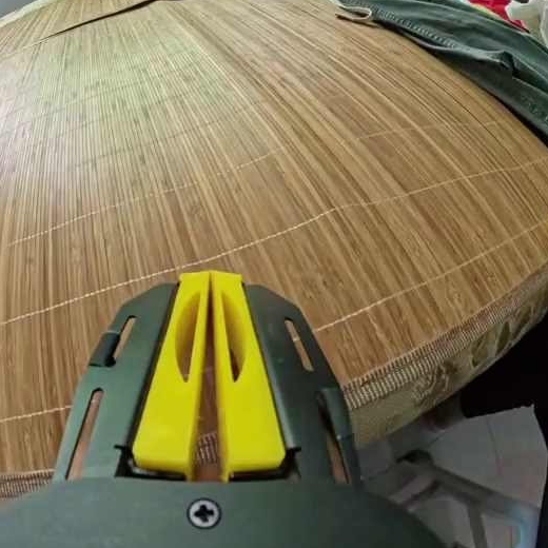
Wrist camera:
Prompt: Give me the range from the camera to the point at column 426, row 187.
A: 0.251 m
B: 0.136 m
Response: A

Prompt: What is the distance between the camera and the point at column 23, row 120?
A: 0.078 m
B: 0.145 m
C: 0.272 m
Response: C

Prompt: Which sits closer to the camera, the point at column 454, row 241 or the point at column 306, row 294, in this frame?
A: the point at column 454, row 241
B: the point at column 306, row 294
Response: B

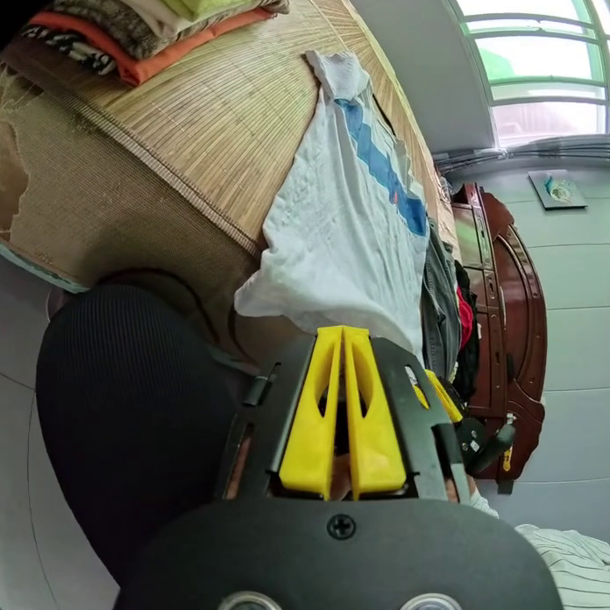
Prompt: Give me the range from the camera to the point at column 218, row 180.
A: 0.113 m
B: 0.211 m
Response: B

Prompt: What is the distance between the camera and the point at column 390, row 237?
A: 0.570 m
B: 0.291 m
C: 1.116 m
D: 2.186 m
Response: A

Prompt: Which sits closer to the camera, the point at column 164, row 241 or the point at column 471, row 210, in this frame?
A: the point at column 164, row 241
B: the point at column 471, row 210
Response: A

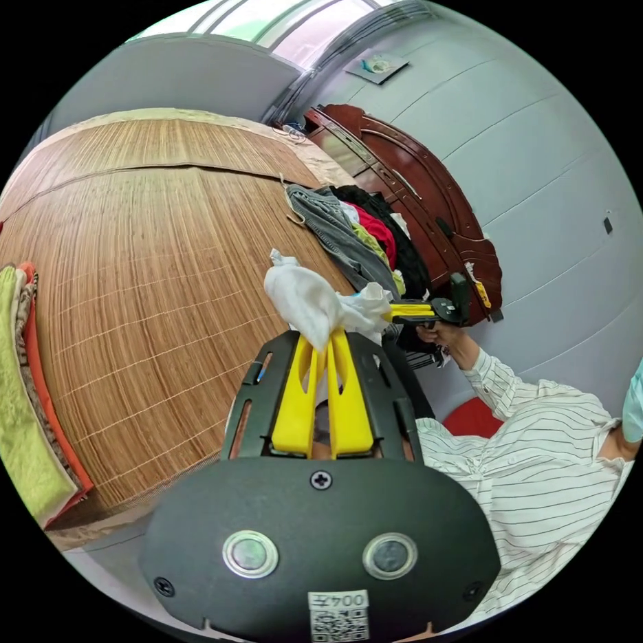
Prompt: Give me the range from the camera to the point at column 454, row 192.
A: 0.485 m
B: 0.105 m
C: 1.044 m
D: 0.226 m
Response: C

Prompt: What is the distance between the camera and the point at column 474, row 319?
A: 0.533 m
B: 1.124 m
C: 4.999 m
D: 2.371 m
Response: B

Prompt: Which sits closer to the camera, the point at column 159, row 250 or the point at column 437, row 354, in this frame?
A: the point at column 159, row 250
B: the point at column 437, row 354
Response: A

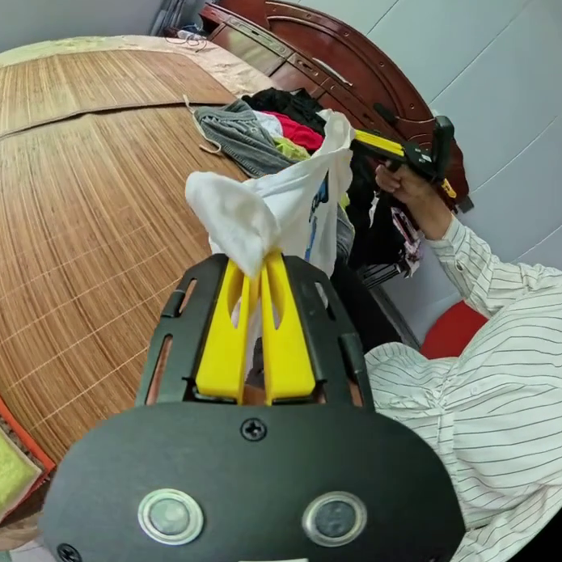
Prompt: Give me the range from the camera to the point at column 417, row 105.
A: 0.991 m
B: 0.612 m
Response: A

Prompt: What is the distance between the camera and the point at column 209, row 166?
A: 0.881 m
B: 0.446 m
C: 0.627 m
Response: C

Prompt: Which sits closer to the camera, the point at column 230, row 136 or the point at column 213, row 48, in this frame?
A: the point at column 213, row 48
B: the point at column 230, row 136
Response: B

